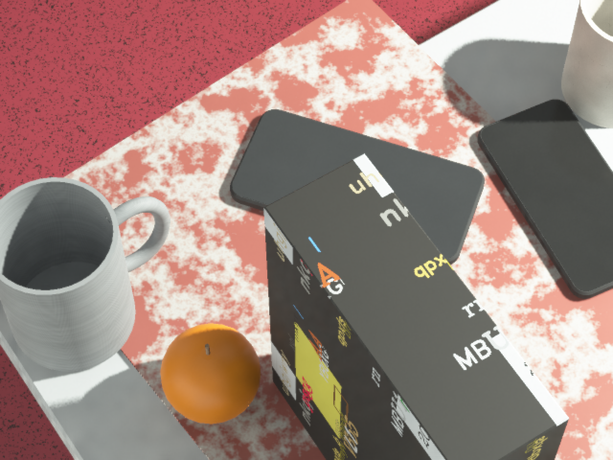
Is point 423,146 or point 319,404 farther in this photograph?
point 423,146

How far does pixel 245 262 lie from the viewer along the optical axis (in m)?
1.026

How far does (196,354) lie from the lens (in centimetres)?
93.0

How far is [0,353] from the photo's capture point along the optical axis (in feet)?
5.508

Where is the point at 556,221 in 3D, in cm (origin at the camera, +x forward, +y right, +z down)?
(103.1, 16.4, -0.5)

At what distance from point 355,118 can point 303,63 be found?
5.9 cm

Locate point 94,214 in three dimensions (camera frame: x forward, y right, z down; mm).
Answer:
(957, -130, -10)

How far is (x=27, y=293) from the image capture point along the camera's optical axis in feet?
2.952

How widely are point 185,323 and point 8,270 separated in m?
0.117

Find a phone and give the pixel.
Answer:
[558, 190]

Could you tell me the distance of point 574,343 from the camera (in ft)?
3.264

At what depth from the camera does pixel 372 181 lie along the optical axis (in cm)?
80.7

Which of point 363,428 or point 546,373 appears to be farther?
point 546,373

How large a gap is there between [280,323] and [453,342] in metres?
0.156

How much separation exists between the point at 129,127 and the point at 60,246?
834 millimetres

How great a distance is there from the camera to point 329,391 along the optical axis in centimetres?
86.5

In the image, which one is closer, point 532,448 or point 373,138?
point 532,448

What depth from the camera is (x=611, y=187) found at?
1044 millimetres
